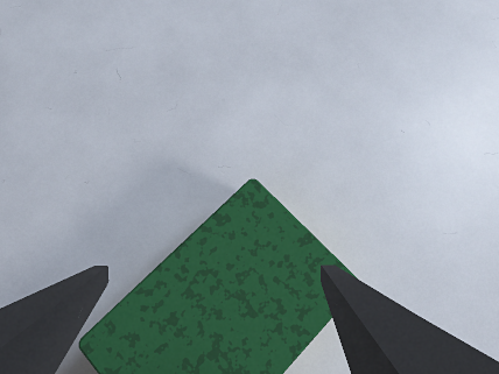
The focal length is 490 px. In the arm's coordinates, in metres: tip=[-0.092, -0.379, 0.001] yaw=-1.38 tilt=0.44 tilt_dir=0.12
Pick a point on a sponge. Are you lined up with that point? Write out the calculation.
Sponge: at (218, 307)
Where the gripper would land: (218, 291)
Offset right in the image: about 0.000 m
Offset up in the image: about -0.006 m
Image right, in the arm's axes = (cos(yaw), sin(yaw)) = (cos(-1.38), sin(-1.38)) = (0.190, -0.982)
Image up, in the arm's axes = (-sin(yaw), cos(yaw)) = (0.982, 0.190)
Move = offset right * image right + offset up * image up = 0.000 * (0.190, -0.982) + (-0.006) * (0.982, 0.190) = (-0.006, -0.001) m
New position = tip + move = (-0.092, -0.379) + (-0.006, -0.001) = (-0.098, -0.380) m
Distance to move = sqrt((-0.006)^2 + (-0.001)^2) = 0.006 m
Lined up (within 0.02 m)? 0.006 < 0.02, so yes
